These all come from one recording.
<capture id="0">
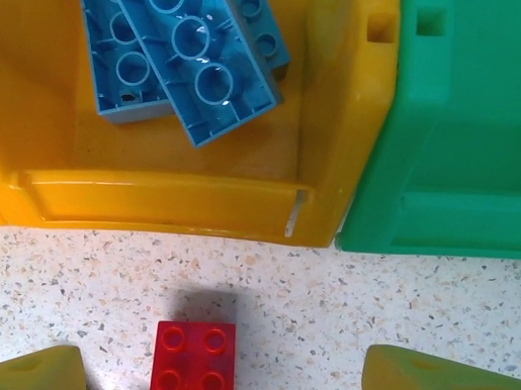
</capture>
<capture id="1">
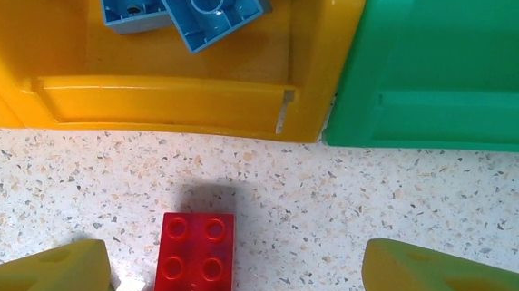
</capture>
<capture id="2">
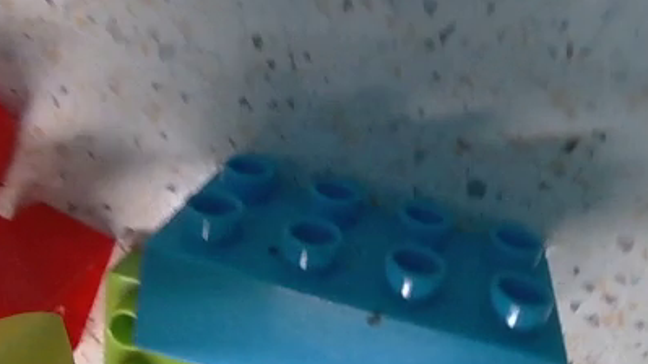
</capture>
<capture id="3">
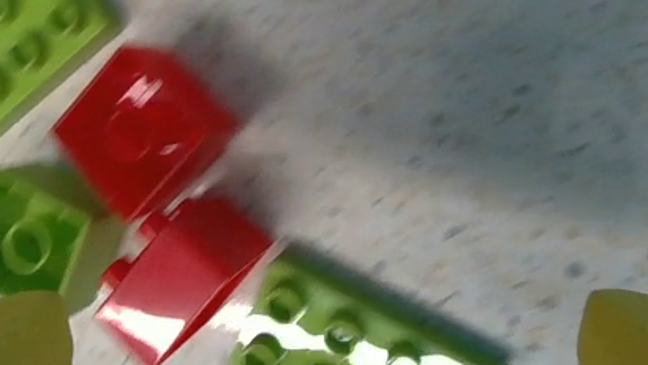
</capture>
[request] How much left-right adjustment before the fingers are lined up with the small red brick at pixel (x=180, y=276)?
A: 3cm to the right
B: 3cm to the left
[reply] B
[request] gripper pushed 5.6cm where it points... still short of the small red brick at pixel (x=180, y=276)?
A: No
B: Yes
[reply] A
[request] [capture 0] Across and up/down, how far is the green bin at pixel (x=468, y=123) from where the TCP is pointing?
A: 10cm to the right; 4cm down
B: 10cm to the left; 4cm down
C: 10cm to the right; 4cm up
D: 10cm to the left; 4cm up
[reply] C
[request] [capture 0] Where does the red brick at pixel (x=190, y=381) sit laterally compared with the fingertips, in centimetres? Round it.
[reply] 1cm to the left
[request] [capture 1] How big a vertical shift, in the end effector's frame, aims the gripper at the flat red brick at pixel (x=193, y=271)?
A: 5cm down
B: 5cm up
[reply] A
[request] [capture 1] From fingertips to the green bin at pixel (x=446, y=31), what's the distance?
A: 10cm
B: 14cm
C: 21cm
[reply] B
